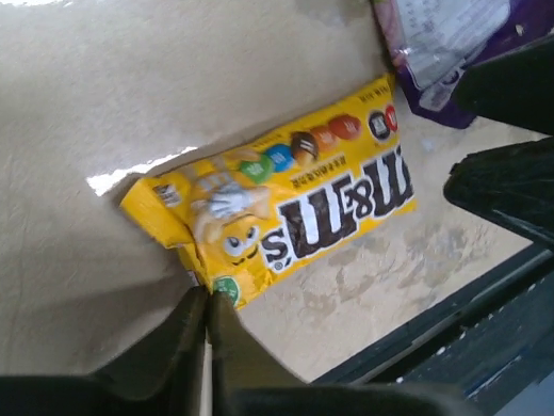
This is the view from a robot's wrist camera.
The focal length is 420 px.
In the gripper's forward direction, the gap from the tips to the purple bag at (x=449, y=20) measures 9.2 centimeters.
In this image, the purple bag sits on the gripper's right.
